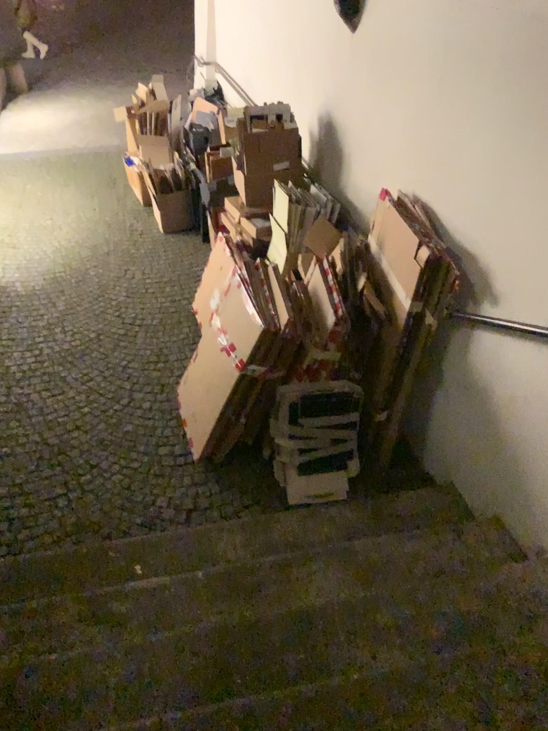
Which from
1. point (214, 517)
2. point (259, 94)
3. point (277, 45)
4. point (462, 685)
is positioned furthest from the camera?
point (259, 94)

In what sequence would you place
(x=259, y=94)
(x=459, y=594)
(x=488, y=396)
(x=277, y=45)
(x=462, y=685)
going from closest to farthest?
(x=462, y=685)
(x=459, y=594)
(x=488, y=396)
(x=277, y=45)
(x=259, y=94)

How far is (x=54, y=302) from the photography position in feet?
14.4

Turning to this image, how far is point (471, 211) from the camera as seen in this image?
2.33m

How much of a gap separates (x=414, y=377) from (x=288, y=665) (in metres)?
1.45

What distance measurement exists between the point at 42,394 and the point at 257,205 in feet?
5.67

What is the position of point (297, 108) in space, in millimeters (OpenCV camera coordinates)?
(160, -1660, 4035)

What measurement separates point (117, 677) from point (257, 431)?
147 centimetres

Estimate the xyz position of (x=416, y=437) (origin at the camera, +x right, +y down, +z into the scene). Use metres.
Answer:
(0.74, 0.41, 3.13)

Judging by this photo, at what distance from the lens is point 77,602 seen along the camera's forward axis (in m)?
2.22

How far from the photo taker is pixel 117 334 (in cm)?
407

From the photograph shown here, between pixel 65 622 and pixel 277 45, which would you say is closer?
pixel 65 622

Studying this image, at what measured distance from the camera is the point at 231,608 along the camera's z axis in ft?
6.90

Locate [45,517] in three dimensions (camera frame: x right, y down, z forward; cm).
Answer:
(-106, 74, 283)

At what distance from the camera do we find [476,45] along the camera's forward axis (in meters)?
2.11

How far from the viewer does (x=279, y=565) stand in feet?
7.67

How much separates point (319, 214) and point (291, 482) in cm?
141

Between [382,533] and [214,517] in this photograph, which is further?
[214,517]

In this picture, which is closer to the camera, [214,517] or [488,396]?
[488,396]

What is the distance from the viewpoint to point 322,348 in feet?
9.12

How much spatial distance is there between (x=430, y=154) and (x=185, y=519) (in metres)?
1.95

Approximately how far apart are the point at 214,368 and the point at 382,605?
4.94ft

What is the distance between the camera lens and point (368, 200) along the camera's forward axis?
3186mm
